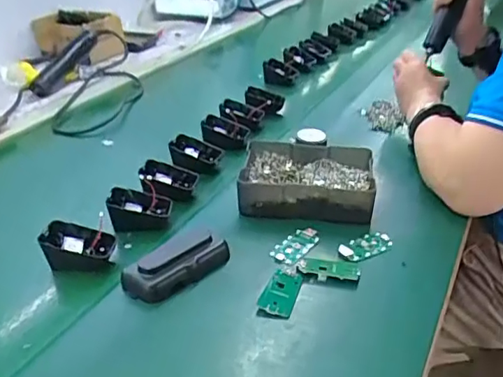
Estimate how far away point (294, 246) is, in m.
0.566
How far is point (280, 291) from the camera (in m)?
0.496
